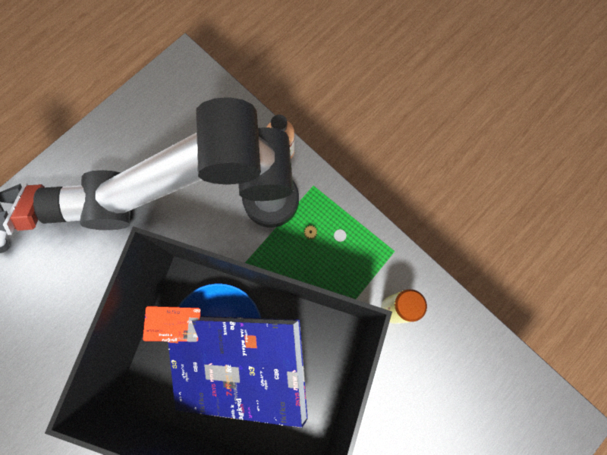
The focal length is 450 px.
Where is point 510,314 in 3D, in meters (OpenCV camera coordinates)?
(0.676, 0.284, 1.481)

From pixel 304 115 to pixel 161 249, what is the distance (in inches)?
38.46

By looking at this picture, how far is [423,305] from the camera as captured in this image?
0.736 m

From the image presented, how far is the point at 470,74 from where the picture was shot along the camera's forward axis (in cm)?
167.9

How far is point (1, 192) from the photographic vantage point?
32.99 inches

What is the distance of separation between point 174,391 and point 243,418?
5.32 inches

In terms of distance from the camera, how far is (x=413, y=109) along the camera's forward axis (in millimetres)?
1644

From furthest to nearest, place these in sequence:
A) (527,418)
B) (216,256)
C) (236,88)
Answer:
1. (236,88)
2. (527,418)
3. (216,256)

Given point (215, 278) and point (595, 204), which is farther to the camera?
point (595, 204)

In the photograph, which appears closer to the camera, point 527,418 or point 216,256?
point 216,256

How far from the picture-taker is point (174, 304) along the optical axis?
86.0 centimetres

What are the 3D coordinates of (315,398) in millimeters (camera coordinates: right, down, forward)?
(21, 311, 825)

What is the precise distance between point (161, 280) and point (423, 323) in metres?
0.501

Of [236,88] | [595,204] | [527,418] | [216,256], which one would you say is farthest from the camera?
[595,204]

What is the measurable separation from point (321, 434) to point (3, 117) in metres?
1.564

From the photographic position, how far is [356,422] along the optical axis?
2.025 feet

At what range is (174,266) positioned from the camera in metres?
0.876

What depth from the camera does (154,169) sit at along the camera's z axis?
2.244 ft

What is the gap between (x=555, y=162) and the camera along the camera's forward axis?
160.4 cm

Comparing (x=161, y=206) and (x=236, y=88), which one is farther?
(x=236, y=88)

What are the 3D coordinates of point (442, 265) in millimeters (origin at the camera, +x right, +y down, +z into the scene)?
(465, 128, 1514)

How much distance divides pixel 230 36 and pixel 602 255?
153.3cm

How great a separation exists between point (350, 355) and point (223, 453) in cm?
27.4
